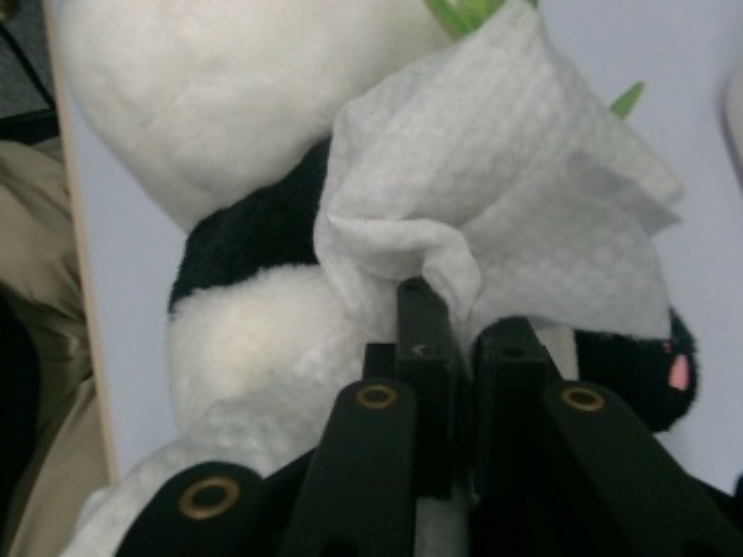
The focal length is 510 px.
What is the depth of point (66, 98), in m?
0.250
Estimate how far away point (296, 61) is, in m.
0.133
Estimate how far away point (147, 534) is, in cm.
5.0
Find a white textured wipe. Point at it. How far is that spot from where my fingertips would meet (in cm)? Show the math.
Where the fingertips would meet: pixel (438, 308), depth ≈ 11.2 cm
White textured wipe: pixel (500, 191), depth ≈ 10.1 cm
Ahead = object depth − fingertip depth = 10.1 − 11.2 = -1.1 cm
Right of the fingertips ≈ 1.1 cm
Down from the fingertips ≈ -2.4 cm
Distance = √(ahead² + right² + down²) = √((-1.1)² + 1.1² + (-2.4)²) = 2.9 cm
